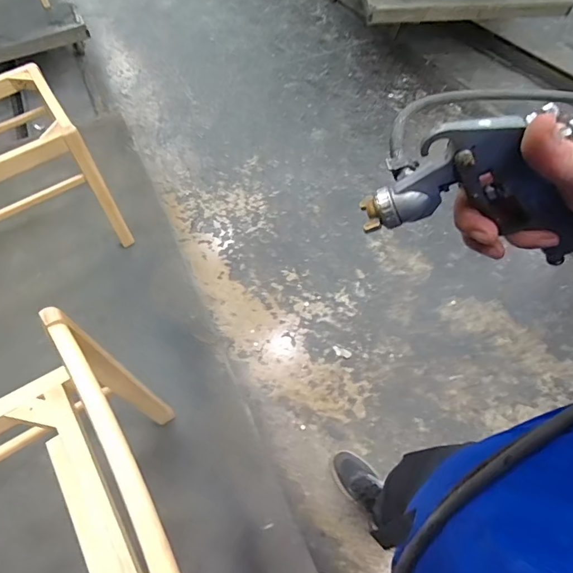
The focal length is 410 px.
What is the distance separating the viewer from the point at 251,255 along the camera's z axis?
190.5 cm

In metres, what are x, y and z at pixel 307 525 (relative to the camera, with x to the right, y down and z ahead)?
(0.054, 0.722, 1.271)

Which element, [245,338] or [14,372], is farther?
[245,338]

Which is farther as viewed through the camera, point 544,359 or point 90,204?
point 544,359

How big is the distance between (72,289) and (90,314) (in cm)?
9.9

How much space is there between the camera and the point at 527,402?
1501mm

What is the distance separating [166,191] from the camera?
7.089ft

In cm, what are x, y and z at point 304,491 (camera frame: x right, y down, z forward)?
(5.0, 65.1, 133.0)

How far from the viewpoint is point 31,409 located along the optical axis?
59.2cm

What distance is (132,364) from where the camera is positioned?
1.15 m

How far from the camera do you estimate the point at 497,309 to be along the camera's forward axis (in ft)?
5.95

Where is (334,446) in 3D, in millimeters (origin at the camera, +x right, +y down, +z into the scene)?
(153, 539, 1422)

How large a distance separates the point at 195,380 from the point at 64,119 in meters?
0.78

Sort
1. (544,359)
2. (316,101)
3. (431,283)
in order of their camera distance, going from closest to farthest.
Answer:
(544,359) < (431,283) < (316,101)

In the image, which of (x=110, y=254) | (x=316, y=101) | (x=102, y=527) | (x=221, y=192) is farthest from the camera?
(x=316, y=101)

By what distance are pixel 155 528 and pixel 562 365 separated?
5.459ft

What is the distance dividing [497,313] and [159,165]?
1.86m

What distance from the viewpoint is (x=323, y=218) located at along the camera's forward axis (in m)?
2.04

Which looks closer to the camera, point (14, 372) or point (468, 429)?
point (14, 372)

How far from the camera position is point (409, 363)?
5.286 feet

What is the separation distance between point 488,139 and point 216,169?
2.17m

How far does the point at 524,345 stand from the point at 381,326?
1.739 feet

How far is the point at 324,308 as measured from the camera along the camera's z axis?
1740mm
